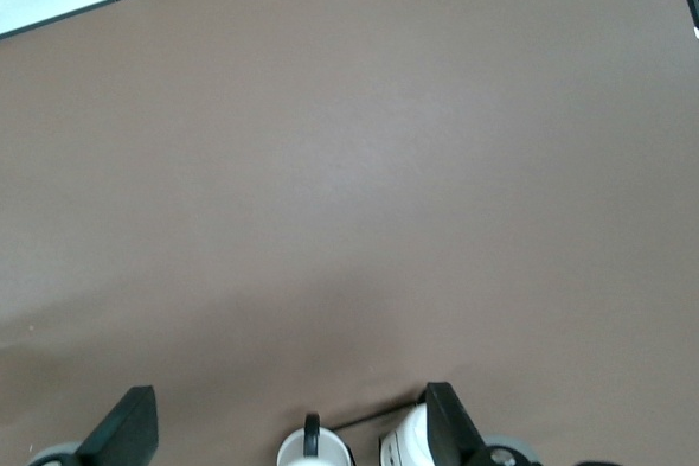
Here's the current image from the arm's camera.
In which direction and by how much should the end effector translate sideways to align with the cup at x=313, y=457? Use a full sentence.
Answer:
Lining my fingers up with the cup at x=313, y=457 takes a sideways move of 0.3 cm to the right.
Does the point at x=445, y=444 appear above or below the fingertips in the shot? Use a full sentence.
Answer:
The point at x=445, y=444 appears below the fingertips in the shot.
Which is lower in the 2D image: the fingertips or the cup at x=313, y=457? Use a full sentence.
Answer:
The cup at x=313, y=457 is lower in the 2D image.
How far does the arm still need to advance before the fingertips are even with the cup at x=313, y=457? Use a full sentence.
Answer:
The remaining forward travel before the fingers are even with the cup at x=313, y=457 is 35.0 cm.
